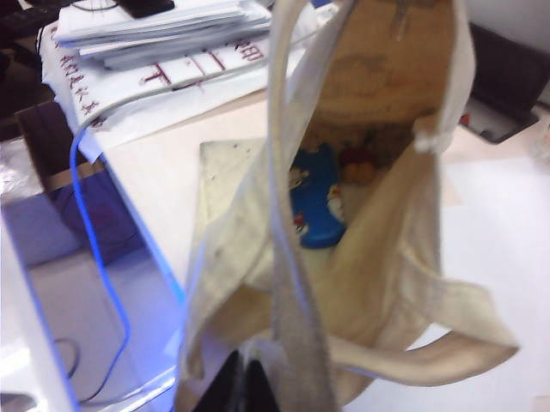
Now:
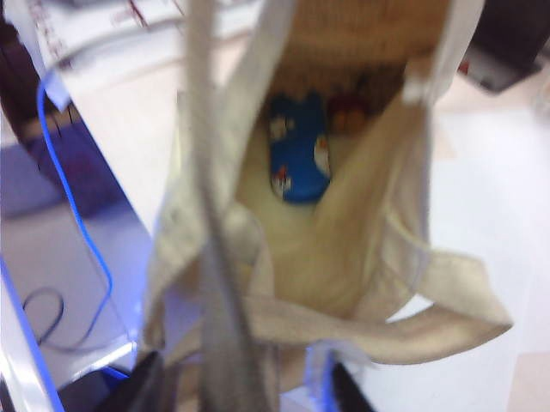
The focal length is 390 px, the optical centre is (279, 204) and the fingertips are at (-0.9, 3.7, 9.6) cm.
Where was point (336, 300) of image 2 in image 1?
[357, 337]
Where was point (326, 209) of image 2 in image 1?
[343, 253]
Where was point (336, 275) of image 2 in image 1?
[355, 315]
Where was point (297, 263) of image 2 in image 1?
[318, 304]
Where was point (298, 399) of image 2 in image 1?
out of view
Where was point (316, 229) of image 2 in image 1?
[334, 272]
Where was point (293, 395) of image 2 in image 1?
out of view
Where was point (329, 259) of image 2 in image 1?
[347, 300]
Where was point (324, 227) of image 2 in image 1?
[342, 269]
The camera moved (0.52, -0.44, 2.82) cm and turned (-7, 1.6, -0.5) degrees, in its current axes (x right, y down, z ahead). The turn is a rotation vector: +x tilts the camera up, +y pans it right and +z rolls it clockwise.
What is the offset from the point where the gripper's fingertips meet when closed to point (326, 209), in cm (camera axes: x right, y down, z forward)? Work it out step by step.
In image 1: (343, 253)
Lens distortion: small
Corrected for the turn = (343, 253) rotated by (7, -1.6, 0.5) degrees = (331, 205)
Disparity in x = 331 - 326 = 5 px, too small to triangulate
Depth ≈ 34.7 cm
Right of the camera = (x - centre x) · depth / focal length = (326 - 279) · 34.7 / 390 = 4.2 cm
Down from the camera = (y - centre y) · depth / focal length = (209 - 204) · 34.7 / 390 = 0.4 cm
From the fingertips = (right, down, depth) - fingertips = (4.2, 0.4, 34.7) - (-0.9, 3.7, 9.6) = (5.1, -3.3, 25.1) cm
Between the fingers? no
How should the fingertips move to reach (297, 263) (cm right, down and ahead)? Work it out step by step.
In image 1: (318, 304)
Lens distortion: small
Corrected for the turn = (318, 304) rotated by (7, -1.6, 0.5) degrees = (306, 255)
Disparity in x = 306 - 297 = 9 px, too small to triangulate
Depth ≈ 34.4 cm
Right of the camera = (x - centre x) · depth / focal length = (297 - 279) · 34.4 / 390 = 1.6 cm
Down from the camera = (y - centre y) · depth / focal length = (263 - 204) · 34.4 / 390 = 5.2 cm
From the fingertips = (right, down, depth) - fingertips = (1.6, 5.2, 34.4) - (-0.9, 3.7, 9.6) = (2.5, 1.5, 24.8) cm
Between the fingers? no
